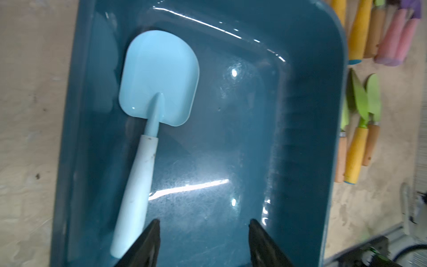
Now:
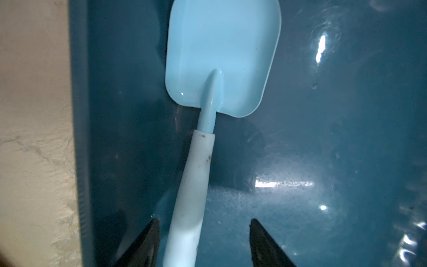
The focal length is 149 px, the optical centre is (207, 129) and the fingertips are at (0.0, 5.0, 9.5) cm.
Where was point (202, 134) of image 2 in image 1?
[148, 137]
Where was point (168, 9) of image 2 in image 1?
[126, 45]
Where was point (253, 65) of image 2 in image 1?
[182, 92]
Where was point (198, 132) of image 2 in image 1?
[145, 136]
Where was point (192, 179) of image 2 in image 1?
[140, 171]
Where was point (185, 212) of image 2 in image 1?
[133, 199]
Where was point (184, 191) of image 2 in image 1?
[132, 181]
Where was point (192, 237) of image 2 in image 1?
[139, 219]
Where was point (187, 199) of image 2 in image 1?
[135, 188]
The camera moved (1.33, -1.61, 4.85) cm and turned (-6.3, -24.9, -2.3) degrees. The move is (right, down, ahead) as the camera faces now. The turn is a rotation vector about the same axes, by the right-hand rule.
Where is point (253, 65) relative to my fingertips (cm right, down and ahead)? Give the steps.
Match in image 1: (182, 92)
Lens distortion: small
Corrected for the turn = (182, 92) rotated by (6.3, 24.9, 2.3) degrees = (250, 73)
Disparity in y = 73 - 65 = 8 px, too small to triangulate
Depth by eye ~ 10.6 cm
Right of the camera ~ 3.3 cm
Down from the camera ~ -4.3 cm
Offset = (right, down, depth) - fingertips = (3.3, -4.3, 10.6) - (0.0, 5.0, 9.5) = (3.3, -9.3, 1.1) cm
Between the fingers? no
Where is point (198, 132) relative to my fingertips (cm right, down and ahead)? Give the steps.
Match in image 1: (145, 136)
Lens distortion: small
Corrected for the turn = (145, 136) rotated by (6.3, 24.9, 2.3) degrees = (213, 118)
Disparity in x = 213 - 198 = 15 px
Pixels from centre = 213 - 207 = 6 px
Depth = (focal length * move right - pixels from centre * move ahead) / disparity = (149 * 1.33 - 6 * 4.85) / 15 = (198.17 - 29.1) / 15 = 169.07 / 15 = 11.3 cm
Right of the camera = (x - centre x) * depth / focal length = (198 - 207) * 11.3 / 149 = -0.7 cm
Down from the camera = (y - centre y) * depth / focal length = (132 - 129) * 11.3 / 149 = 0.2 cm
Offset = (right, down, depth) - fingertips = (-0.7, 0.2, 11.3) - (0.0, 5.0, 9.5) = (-0.7, -4.8, 1.8) cm
Between the fingers? no
